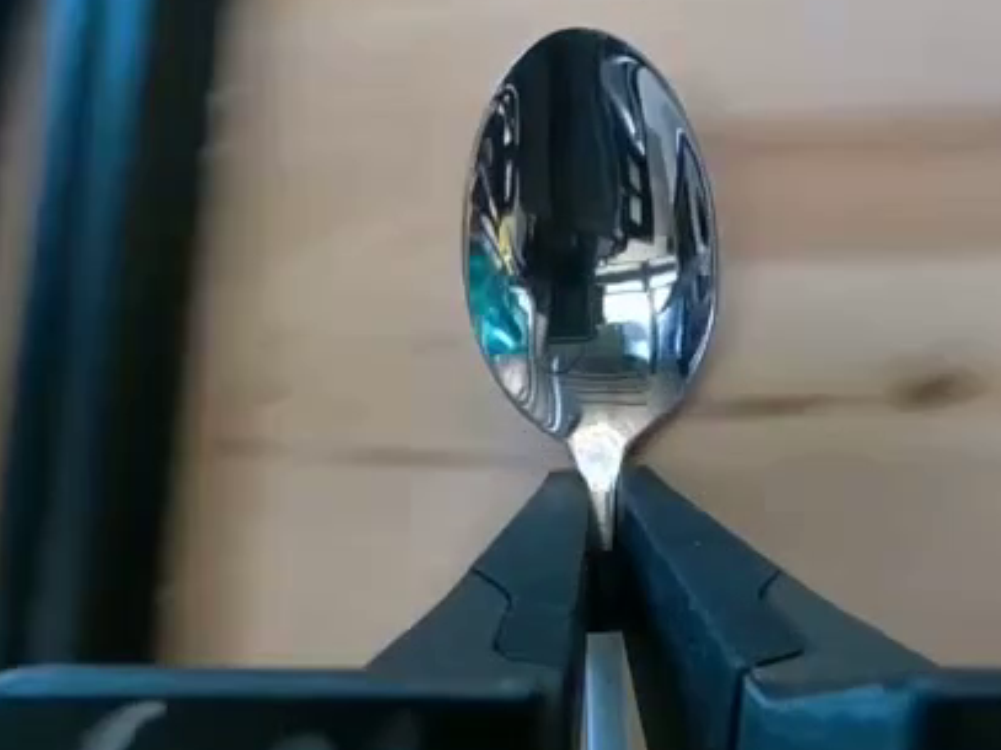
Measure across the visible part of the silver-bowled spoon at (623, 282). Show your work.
True size ≈ 3.4 cm
Edge pixels: (466, 282), (714, 282)
Size in pixels = 714 − 466 = 248 px
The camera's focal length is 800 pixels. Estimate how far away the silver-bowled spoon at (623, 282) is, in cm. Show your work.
Distance = focal length × true size / size in pixels = 800 × 3.4 / 248 = 11.0 cm
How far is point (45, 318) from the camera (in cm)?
13.2
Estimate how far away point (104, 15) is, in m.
0.135
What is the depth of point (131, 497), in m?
0.130
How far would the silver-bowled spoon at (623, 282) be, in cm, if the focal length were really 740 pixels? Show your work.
Distance = focal length × true size / size in pixels = 740 × 3.4 / 248 = 10.1 cm
